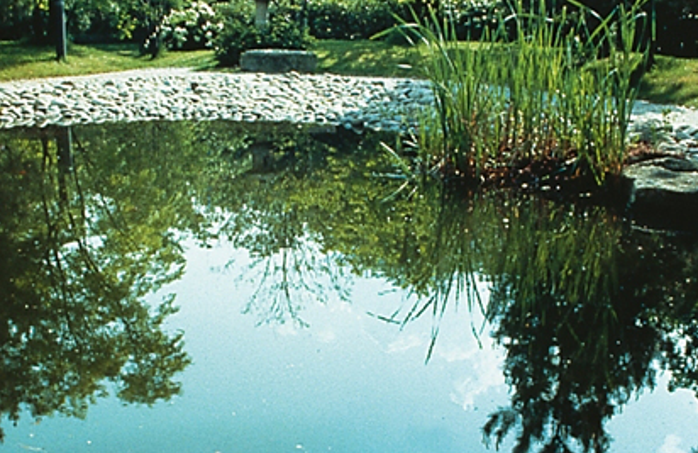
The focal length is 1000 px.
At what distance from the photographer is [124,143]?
1178cm

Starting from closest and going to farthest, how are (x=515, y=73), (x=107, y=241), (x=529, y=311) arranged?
(x=529, y=311) < (x=107, y=241) < (x=515, y=73)

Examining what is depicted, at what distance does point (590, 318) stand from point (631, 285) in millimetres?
831

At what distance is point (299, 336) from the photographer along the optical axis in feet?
17.9

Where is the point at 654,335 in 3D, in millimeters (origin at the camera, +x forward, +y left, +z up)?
(5632, -1658, -601)

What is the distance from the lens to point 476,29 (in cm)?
2000

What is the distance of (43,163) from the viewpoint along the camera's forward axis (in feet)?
33.7

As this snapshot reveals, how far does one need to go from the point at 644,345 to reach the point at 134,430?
2.83m

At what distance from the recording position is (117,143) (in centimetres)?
1176

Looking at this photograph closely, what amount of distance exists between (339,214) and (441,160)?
1680mm

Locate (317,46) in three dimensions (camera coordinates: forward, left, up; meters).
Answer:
(18.94, 0.61, 3.31)

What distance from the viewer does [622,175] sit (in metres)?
9.02

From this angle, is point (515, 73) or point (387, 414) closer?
point (387, 414)

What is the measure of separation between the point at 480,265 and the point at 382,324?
1.49 metres

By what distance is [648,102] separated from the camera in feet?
44.3

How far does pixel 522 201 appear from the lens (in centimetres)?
891

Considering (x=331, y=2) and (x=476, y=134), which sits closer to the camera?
(x=476, y=134)

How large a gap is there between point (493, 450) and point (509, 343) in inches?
52.9

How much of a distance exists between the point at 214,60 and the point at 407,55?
12.0 ft

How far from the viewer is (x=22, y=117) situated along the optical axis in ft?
44.1

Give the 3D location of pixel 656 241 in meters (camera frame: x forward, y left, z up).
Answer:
(7.76, -2.28, -0.13)

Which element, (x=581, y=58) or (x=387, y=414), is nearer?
(x=387, y=414)

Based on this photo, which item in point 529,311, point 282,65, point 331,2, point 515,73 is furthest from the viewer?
point 331,2
